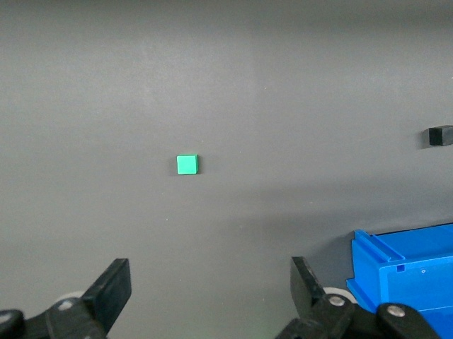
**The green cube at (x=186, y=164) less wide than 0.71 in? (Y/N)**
N

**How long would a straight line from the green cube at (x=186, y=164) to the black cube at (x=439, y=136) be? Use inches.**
20.4 in

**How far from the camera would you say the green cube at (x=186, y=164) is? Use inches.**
22.1 in

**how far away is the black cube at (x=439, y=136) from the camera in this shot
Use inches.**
21.7 in

